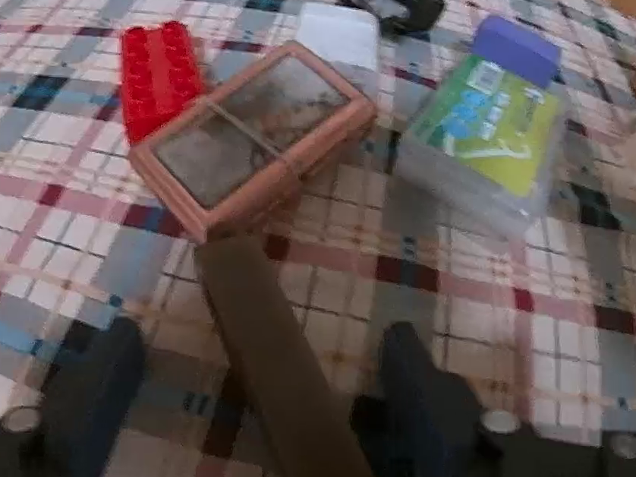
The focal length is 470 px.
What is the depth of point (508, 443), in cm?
6.6
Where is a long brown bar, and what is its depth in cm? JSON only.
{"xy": [297, 414], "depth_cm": 8.9}
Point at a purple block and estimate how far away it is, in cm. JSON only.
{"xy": [514, 57], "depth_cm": 16.8}
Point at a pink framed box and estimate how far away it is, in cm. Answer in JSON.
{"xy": [256, 135], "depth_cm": 14.1}
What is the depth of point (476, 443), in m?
0.070
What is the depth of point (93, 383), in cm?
8.8
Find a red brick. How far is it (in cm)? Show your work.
Pixel: (159, 78)
Endpoints: (119, 88), (203, 74)
Size in pixels = √((203 − 119)² + (88 − 74)²) = 85 px
Physical size ≈ 3.2 cm
Depth = focal length × physical size / size in pixels = 470 × 3.2 / 85 = 17.7 cm
